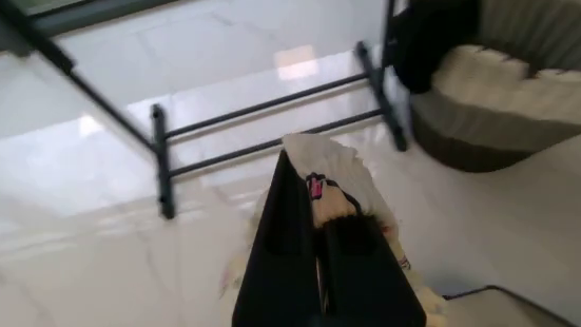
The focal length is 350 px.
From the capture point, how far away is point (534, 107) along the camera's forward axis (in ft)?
2.072

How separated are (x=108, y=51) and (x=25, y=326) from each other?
3.215 ft

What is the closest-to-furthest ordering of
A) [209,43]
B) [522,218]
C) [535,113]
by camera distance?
[535,113] → [522,218] → [209,43]

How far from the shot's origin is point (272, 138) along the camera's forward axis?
1.075 metres

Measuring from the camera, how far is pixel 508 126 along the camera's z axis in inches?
27.83

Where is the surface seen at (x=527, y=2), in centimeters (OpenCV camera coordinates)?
(54.1, -36.8, 79.6)

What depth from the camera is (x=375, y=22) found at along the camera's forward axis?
1.214 m

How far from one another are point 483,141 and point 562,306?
1.361 ft

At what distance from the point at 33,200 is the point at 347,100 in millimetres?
1058

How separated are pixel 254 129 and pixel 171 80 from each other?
15.31 inches

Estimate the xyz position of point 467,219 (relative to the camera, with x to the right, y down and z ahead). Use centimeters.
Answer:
(45.7, 14.6, 90.7)

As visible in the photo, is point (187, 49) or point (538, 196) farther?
point (187, 49)

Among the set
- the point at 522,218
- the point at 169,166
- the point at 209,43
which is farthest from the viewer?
the point at 209,43

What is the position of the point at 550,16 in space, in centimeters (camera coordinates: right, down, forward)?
(59.1, -33.5, 79.6)

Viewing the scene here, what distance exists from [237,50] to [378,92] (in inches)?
20.82

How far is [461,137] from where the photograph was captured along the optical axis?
0.810 metres

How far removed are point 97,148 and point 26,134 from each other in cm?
30.5

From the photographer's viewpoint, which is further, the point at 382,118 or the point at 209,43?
the point at 209,43

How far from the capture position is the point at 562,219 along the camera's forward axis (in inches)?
34.71

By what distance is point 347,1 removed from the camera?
1.270 meters

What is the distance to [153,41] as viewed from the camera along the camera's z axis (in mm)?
1310

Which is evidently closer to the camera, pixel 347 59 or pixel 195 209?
pixel 195 209

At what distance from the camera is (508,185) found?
0.932 metres
